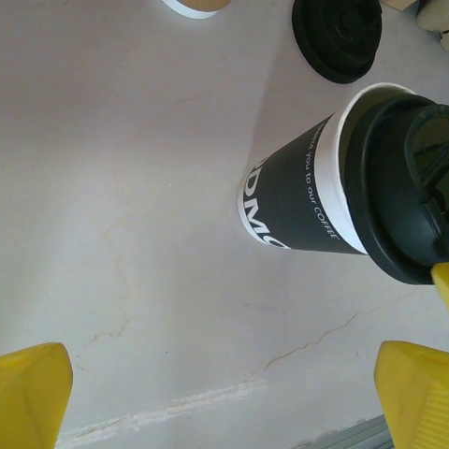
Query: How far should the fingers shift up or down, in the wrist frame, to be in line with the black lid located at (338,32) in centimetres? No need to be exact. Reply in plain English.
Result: Seen from the wrist camera, the black lid located at (338,32) sits off the gripper axis vertically, at 8 cm up.
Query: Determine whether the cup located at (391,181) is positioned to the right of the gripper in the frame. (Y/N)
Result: Y
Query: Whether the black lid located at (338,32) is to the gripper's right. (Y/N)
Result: Y
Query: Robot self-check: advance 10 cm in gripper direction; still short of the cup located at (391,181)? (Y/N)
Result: N
